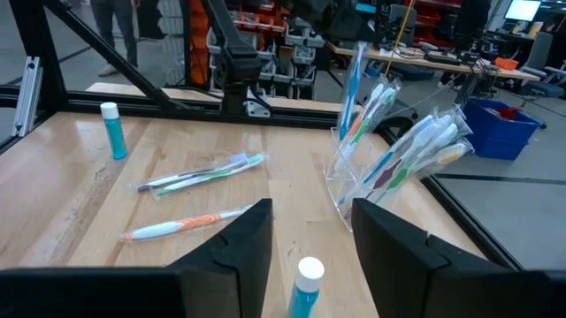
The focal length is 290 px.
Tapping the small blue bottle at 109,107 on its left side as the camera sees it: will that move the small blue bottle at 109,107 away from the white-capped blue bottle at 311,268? no
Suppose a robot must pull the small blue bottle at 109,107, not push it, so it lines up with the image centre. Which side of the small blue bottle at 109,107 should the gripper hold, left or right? right
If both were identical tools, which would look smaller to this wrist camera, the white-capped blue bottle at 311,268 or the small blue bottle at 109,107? the small blue bottle
